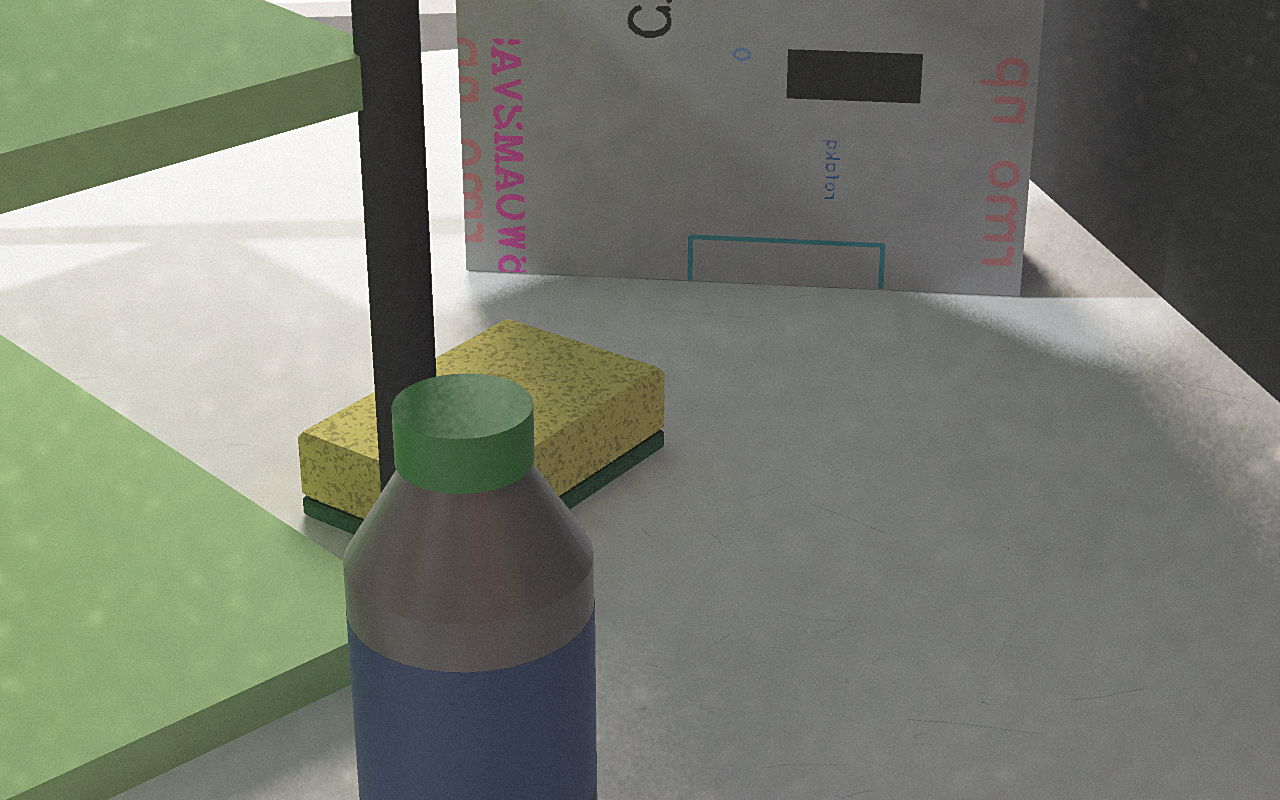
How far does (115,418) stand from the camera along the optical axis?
0.705 m

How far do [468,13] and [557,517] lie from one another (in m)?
0.345

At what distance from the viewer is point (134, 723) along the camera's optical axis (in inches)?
22.12

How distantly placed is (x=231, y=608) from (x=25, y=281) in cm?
26.7

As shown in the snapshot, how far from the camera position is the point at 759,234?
81.5cm

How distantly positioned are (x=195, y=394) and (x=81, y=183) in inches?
10.35

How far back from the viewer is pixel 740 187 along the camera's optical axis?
2.650 ft

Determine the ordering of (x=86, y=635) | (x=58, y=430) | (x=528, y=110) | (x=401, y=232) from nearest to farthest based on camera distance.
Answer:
(x=401, y=232) → (x=86, y=635) → (x=58, y=430) → (x=528, y=110)

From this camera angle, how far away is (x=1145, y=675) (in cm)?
60.3

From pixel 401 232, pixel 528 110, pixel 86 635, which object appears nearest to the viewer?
pixel 401 232

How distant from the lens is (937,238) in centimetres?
80.8

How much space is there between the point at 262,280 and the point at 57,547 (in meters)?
0.212

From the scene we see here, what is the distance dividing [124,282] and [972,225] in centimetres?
30.8

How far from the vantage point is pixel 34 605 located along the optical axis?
610 mm

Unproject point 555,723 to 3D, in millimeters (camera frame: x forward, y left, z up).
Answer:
(493, 18, -70)

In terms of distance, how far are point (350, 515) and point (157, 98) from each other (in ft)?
0.630

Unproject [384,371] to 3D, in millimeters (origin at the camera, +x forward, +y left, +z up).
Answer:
(567, 64, 7)

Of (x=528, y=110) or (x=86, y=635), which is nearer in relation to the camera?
(x=86, y=635)

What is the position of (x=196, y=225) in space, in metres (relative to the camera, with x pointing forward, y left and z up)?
(0.875, 0.171, 0.067)

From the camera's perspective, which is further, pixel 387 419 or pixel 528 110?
pixel 528 110

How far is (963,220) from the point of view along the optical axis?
804mm

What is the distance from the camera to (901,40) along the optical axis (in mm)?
776
